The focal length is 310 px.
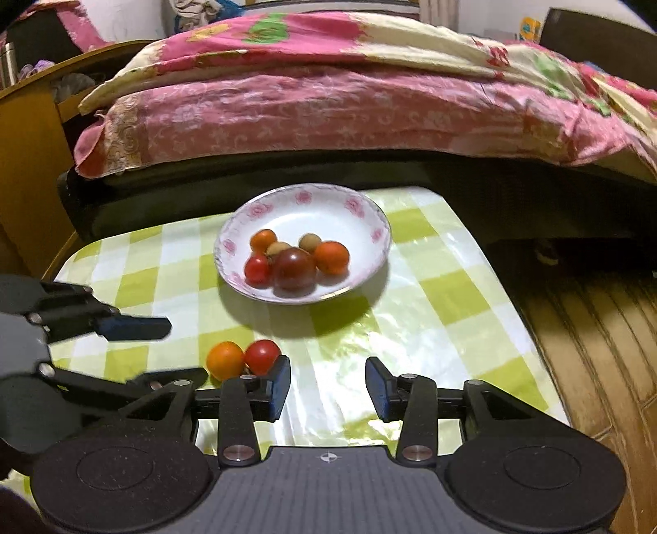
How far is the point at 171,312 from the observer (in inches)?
11.11

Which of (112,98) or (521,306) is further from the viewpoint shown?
(521,306)

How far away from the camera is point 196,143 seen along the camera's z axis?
327mm

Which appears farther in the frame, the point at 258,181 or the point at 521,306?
the point at 521,306

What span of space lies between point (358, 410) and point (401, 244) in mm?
190

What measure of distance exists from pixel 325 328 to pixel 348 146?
0.772ft

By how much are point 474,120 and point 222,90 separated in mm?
329

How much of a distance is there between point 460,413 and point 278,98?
368mm

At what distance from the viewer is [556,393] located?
19.7 centimetres

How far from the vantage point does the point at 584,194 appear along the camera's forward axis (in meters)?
0.410

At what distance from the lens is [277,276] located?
0.888 feet

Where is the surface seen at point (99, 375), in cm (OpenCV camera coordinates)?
(-23.0, 8.5, 22.8)

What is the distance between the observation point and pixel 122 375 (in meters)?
0.232

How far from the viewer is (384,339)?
25.5cm

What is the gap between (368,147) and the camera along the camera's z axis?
35.6cm

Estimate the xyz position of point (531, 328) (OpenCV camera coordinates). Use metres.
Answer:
(0.440, 0.086, 0.563)

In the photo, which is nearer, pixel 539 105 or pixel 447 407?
pixel 447 407

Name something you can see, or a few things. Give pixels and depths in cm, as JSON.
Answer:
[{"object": "dark tomato", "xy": [293, 268], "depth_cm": 26.6}, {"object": "orange fruit", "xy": [224, 360], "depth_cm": 22.4}, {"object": "red tomato", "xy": [263, 355], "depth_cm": 22.5}, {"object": "pink cover", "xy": [328, 107], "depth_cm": 31.9}]
